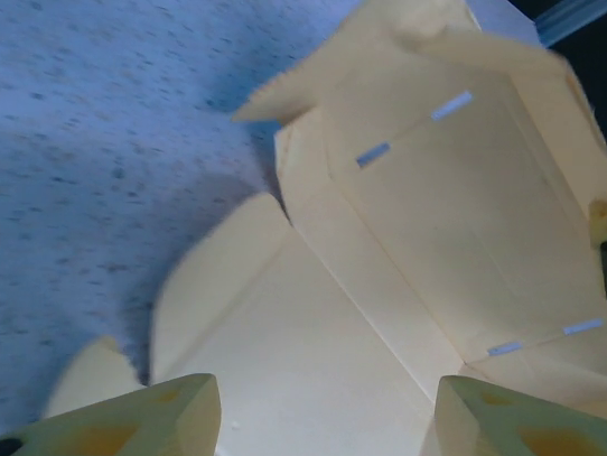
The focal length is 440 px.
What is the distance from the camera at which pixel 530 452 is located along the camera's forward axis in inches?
2.29

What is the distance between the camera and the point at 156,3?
21.6cm

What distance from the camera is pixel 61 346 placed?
14.6 cm

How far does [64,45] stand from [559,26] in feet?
2.48

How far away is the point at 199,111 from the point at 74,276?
3.83 inches

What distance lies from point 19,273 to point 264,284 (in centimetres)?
9.6

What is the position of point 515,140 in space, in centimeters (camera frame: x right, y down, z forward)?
(9.5, -3.9, 19.1)

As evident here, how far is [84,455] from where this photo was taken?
7.0 cm

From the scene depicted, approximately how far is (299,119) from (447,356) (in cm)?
17.2

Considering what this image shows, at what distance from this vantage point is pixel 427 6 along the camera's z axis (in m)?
0.17

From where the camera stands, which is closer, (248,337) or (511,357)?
(248,337)

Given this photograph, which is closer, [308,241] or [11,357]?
[11,357]

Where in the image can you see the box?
(445,215)

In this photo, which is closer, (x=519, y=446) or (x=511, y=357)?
(x=519, y=446)

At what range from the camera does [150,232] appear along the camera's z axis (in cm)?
17.8

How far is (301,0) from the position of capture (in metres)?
0.29

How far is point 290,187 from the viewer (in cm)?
22.6

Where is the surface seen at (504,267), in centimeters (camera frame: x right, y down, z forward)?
(10.7, 2.1, 22.6)
